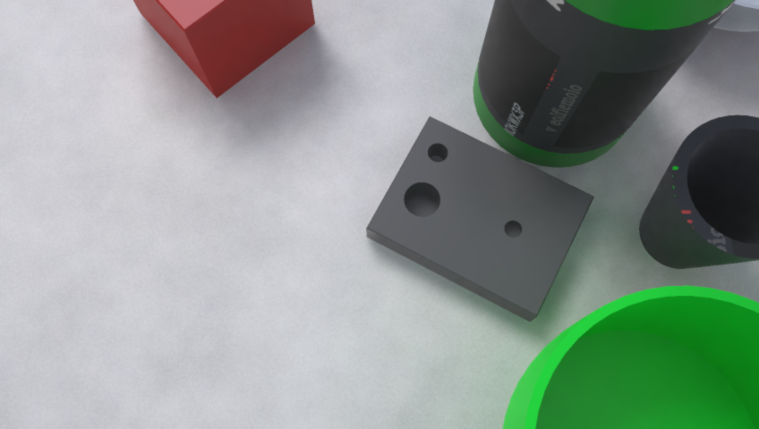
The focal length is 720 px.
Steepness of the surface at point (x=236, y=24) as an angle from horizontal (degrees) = 90
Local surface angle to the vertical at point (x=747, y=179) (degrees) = 9
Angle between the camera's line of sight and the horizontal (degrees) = 73
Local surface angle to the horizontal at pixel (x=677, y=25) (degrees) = 89
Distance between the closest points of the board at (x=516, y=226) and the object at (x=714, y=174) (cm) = 1.9
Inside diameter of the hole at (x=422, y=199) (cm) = 1.3
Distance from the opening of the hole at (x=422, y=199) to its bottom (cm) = 0.9
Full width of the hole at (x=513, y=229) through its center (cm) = 0.6
